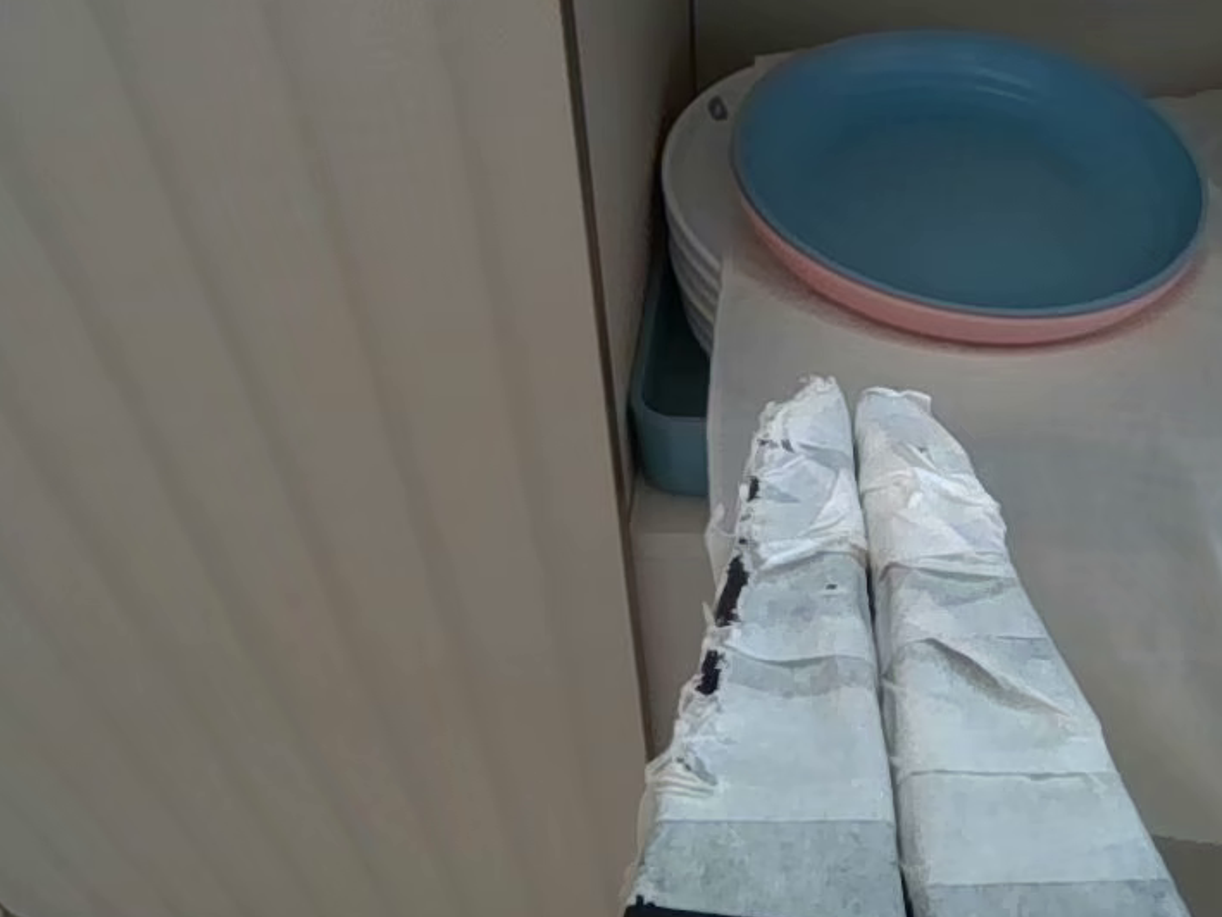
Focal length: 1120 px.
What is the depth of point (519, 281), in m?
0.314
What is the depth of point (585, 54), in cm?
28.6
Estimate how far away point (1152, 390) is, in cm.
40.2
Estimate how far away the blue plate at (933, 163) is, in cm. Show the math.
Real span ≈ 18.8 cm
Edge pixels: (742, 116), (1198, 230)
Span in the image = √((1198 − 742)² + (230 − 116)²) = 470 px
Depth = focal length × real span ÷ span in the image = 1120 × 18.8 ÷ 470 = 44.8 cm
